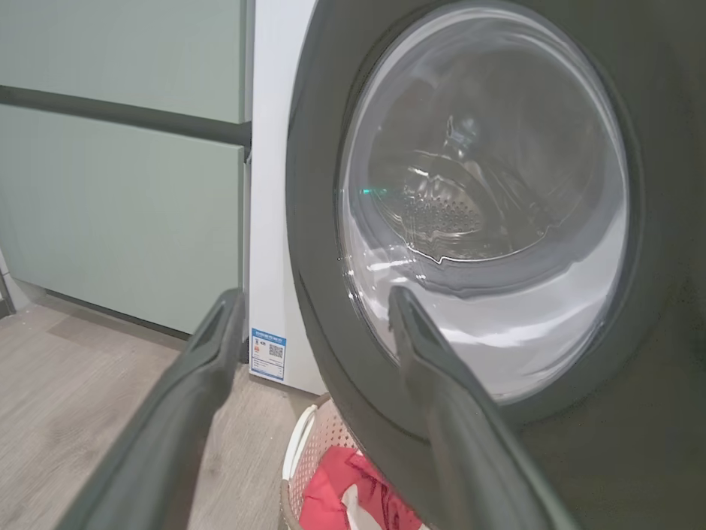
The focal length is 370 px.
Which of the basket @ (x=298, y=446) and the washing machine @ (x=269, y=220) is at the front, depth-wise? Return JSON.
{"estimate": "basket"}
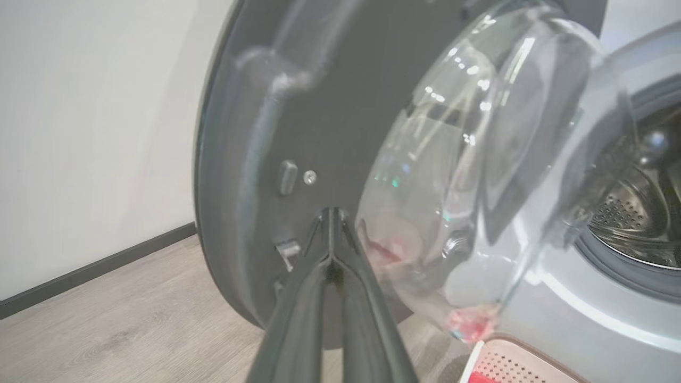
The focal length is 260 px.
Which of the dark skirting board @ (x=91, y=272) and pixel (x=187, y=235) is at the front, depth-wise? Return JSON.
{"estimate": "dark skirting board @ (x=91, y=272)"}
